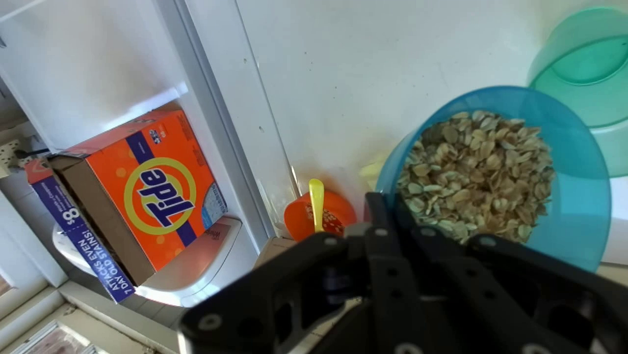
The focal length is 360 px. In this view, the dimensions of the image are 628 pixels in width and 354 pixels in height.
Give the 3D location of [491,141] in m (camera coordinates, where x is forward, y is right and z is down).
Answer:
(0.183, 0.089, -0.019)

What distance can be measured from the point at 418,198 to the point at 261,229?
0.58 metres

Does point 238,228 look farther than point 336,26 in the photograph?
Yes

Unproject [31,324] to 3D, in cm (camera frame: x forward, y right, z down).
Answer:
(113.0, -89.3, 45.8)

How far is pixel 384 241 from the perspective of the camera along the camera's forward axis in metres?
0.12

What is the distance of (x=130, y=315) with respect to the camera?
101.0 centimetres

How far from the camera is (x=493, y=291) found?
0.296 ft

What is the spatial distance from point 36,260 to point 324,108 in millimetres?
1188

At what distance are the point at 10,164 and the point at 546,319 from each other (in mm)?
1377

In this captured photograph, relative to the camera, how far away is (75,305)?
1161mm

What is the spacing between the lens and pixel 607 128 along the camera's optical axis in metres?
0.30

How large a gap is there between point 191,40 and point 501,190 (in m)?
0.54

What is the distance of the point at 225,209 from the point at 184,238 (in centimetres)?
10.2

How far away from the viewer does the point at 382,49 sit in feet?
1.30

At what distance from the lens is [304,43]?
44.2 cm

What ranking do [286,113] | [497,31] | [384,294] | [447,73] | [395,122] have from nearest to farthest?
[384,294], [497,31], [447,73], [395,122], [286,113]

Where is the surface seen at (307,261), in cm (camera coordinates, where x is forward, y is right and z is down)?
(10.9, -0.3, 2.5)

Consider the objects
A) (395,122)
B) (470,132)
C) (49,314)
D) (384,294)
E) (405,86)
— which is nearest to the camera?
(384,294)

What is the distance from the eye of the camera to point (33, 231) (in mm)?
1146

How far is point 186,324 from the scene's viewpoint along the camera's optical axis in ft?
0.27

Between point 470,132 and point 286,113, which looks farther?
point 286,113

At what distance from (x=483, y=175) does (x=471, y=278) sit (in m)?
0.11

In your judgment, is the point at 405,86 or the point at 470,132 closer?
the point at 470,132
